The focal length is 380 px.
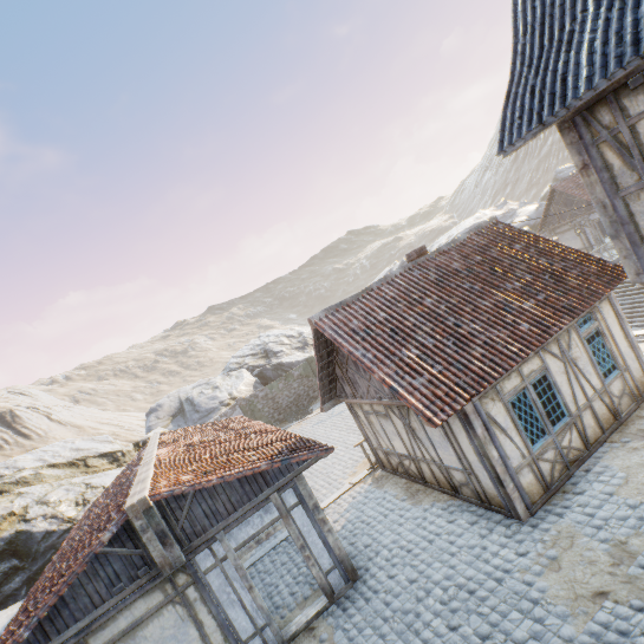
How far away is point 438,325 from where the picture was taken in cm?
970

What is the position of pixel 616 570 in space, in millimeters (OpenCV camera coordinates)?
(4873, 4139, 6314)

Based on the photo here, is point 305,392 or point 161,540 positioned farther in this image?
point 305,392

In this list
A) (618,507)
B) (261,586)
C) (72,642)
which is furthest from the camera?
(261,586)

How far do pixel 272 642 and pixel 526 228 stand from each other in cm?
4291

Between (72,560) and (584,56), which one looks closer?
(584,56)

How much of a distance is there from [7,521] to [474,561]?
19305 mm

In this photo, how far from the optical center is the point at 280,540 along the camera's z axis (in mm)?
12013

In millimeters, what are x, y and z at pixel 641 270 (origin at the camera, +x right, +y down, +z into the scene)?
(5168, -819, 6500)

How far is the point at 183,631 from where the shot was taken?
7.21 m

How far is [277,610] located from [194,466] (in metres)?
4.18

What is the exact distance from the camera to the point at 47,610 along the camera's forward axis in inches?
247

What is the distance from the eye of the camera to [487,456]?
321 inches

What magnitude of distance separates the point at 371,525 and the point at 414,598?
3.08 meters

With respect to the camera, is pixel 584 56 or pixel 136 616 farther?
pixel 136 616

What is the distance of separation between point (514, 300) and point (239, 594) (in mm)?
9694

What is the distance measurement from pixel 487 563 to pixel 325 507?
629 cm

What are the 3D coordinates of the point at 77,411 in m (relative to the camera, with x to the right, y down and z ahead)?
(-34.33, 12.65, 50.56)

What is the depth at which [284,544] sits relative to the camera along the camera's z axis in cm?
1182

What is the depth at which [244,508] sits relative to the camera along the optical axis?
7.97 m

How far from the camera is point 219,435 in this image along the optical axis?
13979mm

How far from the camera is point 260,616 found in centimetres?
782

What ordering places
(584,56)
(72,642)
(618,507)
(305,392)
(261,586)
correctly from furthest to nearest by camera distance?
(305,392)
(261,586)
(618,507)
(72,642)
(584,56)
